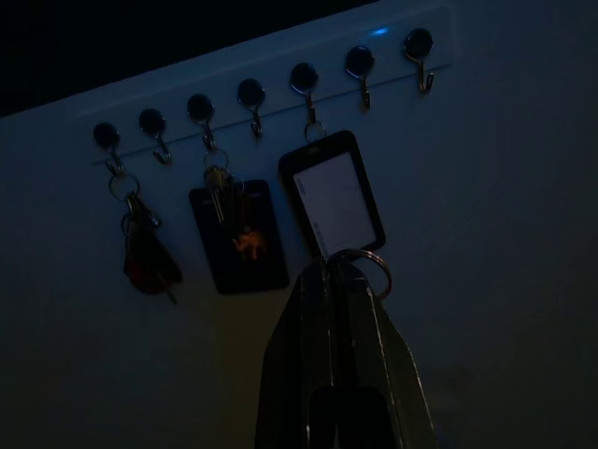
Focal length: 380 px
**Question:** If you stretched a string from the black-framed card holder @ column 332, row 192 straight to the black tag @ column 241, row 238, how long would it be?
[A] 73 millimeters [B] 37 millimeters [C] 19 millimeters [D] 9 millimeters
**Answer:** A

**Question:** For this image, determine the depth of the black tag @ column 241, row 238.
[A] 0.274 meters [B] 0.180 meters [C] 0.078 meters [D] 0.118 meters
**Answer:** A

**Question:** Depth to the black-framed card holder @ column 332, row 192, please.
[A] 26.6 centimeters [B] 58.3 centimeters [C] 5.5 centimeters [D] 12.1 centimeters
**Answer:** A

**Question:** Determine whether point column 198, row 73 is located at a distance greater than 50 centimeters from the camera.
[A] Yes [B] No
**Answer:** B

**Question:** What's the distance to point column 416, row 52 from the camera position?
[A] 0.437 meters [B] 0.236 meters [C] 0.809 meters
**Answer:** B

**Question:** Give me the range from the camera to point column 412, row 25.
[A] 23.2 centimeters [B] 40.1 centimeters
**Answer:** A

